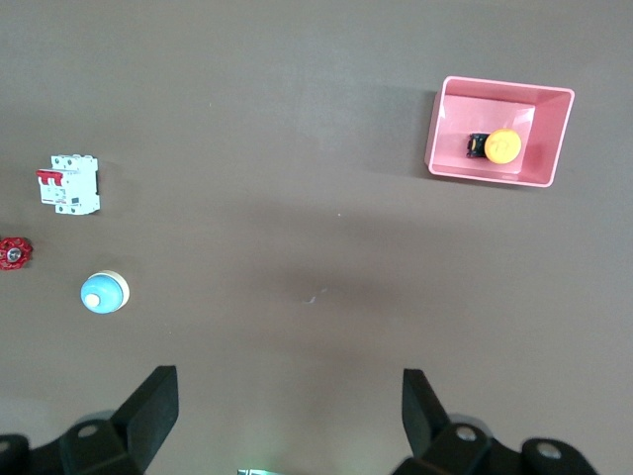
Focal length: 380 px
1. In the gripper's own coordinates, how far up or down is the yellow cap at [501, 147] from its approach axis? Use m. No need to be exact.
up by 0.13
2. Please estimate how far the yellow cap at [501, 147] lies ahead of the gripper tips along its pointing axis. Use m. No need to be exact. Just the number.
0.28
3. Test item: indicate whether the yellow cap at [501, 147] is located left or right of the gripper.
right
